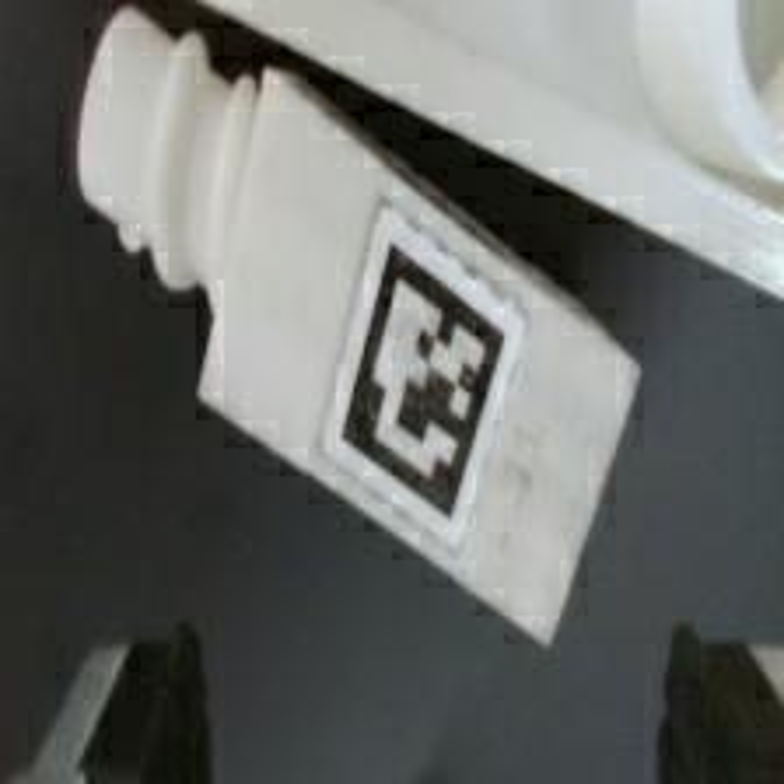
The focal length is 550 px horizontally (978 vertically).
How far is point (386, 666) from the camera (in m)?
0.129
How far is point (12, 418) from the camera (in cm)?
11.8
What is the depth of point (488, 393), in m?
0.088
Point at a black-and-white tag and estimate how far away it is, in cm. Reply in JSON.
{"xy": [432, 351], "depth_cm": 8.7}
